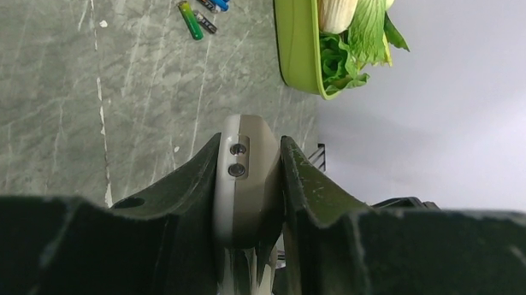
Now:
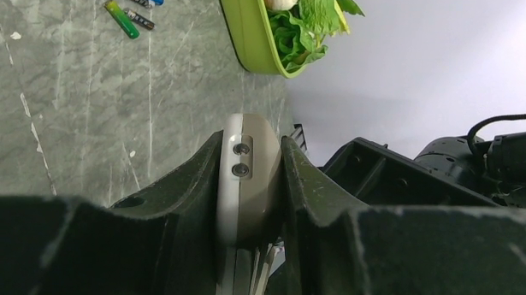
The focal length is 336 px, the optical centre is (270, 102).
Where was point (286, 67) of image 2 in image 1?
[326, 88]
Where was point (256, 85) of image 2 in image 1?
[291, 100]
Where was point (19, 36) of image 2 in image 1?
[106, 24]
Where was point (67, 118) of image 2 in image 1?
[130, 106]
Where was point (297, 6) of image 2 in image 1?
[346, 31]
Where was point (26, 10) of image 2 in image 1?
[115, 1]
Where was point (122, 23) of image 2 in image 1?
[190, 24]
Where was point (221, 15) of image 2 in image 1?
[273, 28]
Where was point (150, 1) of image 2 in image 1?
[217, 6]
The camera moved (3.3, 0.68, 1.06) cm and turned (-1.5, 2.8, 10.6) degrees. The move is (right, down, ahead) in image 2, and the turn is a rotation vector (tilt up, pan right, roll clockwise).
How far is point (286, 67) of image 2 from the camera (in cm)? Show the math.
Same point in image 1: (326, 88)
Lens distortion: small
With the camera's turn undone = (326, 88) rotated by (1.5, -2.8, -10.6) degrees = (305, 71)
Disparity in x = 305 − 286 = 19 px
Pixels from centre = 305 − 270 = 35 px
Depth = (focal length × move right − pixels from centre × move ahead) ÷ disparity = (336 × 3.3 − 35 × 1.06) ÷ 19 = (1108.8 − 37.1) ÷ 19 = 1071.7 ÷ 19 = 56.4 cm
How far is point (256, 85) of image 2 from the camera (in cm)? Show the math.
Same point in image 1: (291, 100)
Lens distortion: small
With the camera's turn undone = (291, 100) rotated by (1.5, -2.8, -10.6) degrees = (273, 89)
Disparity in x = 273 − 256 = 17 px
Pixels from centre = 273 − 270 = 3 px
Depth = (focal length × move right − pixels from centre × move ahead) ÷ disparity = (336 × 3.3 − 3 × 1.06) ÷ 17 = (1108.8 − 3.18) ÷ 17 = 1105.62 ÷ 17 = 65.0 cm
